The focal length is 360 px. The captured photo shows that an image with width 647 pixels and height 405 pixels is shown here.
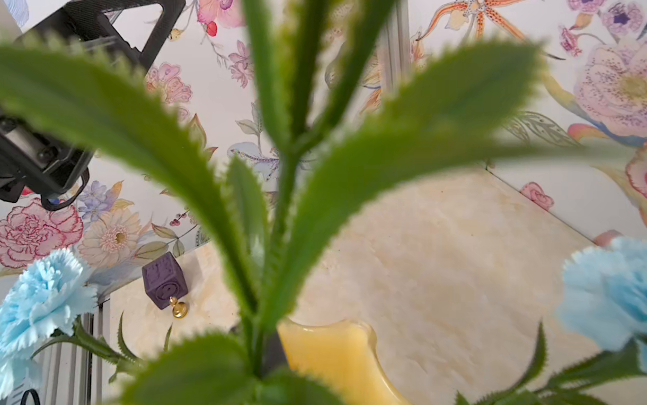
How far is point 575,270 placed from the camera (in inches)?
6.93

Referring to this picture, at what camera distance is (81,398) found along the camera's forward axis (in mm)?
533

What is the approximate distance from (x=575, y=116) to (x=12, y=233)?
33.52 inches

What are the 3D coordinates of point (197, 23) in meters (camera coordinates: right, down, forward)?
(-0.197, -0.263, 0.503)

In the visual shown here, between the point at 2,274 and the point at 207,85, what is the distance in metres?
0.495

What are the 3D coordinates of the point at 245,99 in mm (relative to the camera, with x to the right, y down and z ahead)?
(-144, -176, 616)

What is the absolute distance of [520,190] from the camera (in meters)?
0.644

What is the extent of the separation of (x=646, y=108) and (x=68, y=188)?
0.531 m

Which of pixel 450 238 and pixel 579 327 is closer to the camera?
pixel 579 327

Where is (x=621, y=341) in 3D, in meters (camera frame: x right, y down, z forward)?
(0.103, 0.044, 0.161)

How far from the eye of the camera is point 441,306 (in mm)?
550

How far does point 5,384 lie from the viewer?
0.554ft

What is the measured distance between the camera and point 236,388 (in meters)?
0.077

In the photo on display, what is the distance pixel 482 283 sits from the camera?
561 mm

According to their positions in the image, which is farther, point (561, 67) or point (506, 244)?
point (506, 244)

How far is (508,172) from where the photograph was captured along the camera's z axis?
0.642 m

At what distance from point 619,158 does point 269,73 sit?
21.42 inches

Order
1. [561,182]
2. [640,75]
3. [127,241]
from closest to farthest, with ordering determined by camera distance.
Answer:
1. [640,75]
2. [561,182]
3. [127,241]

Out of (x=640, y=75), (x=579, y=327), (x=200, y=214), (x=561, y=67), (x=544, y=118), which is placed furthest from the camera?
(x=544, y=118)

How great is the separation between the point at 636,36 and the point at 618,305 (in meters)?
0.356

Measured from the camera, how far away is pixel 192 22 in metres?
0.497

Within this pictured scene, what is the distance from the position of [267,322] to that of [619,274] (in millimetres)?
155
